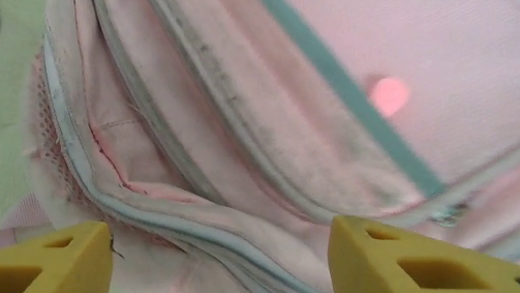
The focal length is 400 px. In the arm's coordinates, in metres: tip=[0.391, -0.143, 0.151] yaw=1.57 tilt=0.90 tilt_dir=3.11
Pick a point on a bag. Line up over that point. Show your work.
Bag: pixel (280, 52)
Where the gripper would land: (208, 252)
Error right in the picture ≈ 0.032 m
Error up in the picture ≈ 0.086 m
Picture right, in the arm's axes = (cos(yaw), sin(yaw)) = (cos(1.57), sin(1.57)) = (0.001, 1.000)
Picture up, in the arm's axes = (-sin(yaw), cos(yaw)) = (-1.000, 0.001)
Move = error right · picture right + error up · picture up = 0.032 · (0.001, 1.000) + 0.086 · (-1.000, 0.001) = (-0.086, 0.032) m
New position = tip + move = (0.391, -0.143) + (-0.086, 0.032) = (0.305, -0.111) m
Distance to move = √((-0.086)² + 0.032²) = 0.092 m
Lined up before moving (within 0.02 m)? 0.092 ≥ 0.02, so no
